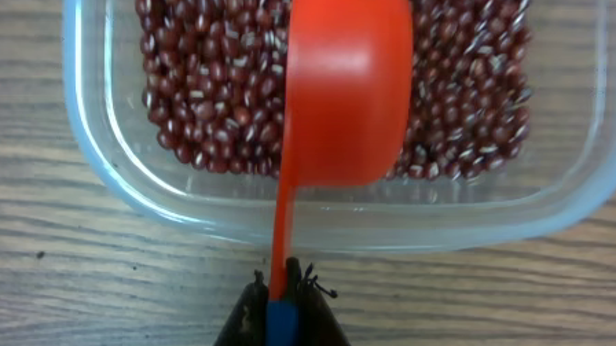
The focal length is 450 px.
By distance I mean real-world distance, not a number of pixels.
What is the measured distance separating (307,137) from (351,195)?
0.298ft

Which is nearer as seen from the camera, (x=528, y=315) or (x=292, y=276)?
(x=292, y=276)

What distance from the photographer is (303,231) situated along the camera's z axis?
191 mm

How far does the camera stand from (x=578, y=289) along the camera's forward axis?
0.689ft

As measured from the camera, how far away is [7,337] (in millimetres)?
183

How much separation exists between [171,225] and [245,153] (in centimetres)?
5.6

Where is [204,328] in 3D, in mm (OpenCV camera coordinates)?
(-44, 66, 192)

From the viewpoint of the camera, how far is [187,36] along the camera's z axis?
0.142 m

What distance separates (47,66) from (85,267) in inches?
3.31

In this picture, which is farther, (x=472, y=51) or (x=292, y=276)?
(x=472, y=51)

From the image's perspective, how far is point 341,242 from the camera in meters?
0.194

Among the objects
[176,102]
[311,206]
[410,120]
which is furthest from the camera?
[311,206]

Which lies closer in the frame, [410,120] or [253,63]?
[253,63]

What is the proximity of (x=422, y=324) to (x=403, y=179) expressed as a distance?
0.068 m

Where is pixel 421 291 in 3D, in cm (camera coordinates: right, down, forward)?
(5.0, 5.2, 20.2)

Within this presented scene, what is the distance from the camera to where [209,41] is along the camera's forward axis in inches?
5.64

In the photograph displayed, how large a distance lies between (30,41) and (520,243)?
0.228 meters

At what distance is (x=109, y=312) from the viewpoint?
7.35 inches

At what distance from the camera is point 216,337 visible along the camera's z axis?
193 millimetres

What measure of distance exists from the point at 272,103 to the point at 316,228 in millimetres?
65

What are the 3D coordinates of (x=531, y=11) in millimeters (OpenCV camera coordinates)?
(100, -72, 197)

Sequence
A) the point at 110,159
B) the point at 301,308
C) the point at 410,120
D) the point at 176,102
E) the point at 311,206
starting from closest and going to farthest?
1. the point at 301,308
2. the point at 110,159
3. the point at 176,102
4. the point at 410,120
5. the point at 311,206

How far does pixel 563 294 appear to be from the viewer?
0.209 metres
